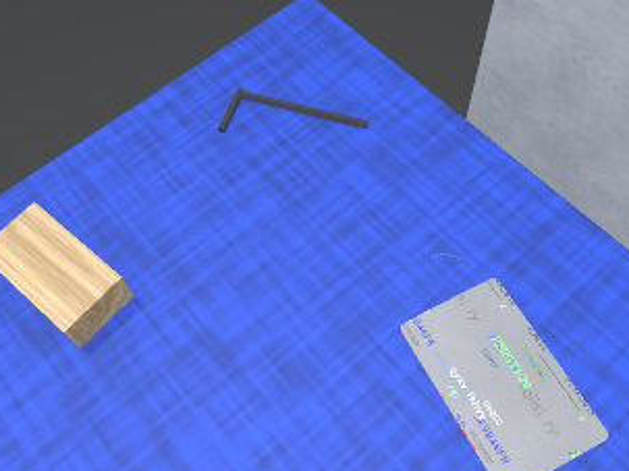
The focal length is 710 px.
(1) Camera-to-block @ (57,274) range?
Solution: The estimated depth of the block @ (57,274) from the camera is 33.2 centimetres.
(2) Looking at this photo, would you say the card @ (503,386) is nearer to the camera than the hex key @ (285,106)? Yes or no?
Solution: Yes.
(3) which of the spot at (619,50) and the spot at (198,177) does the camera see from farther away
Solution: Between the spot at (198,177) and the spot at (619,50), the one that lies farther from the camera is the spot at (619,50).
(4) Do you think the spot at (52,98) or the spot at (480,220) is closer to the camera?
Solution: In the comparison between the spot at (52,98) and the spot at (480,220), the closer to the camera is the spot at (480,220).
(5) Depth reading at the spot at (505,169)?
Solution: The distance from the camera to the spot at (505,169) comes out to 37.5 centimetres.
(6) The spot at (366,328) — depth?
Solution: From where the picture was taken, the spot at (366,328) is about 33.7 centimetres away.
(7) Estimate the distance between the camera and the spot at (121,148).
Solution: In camera coordinates, the spot at (121,148) has a depth of 39.2 centimetres.
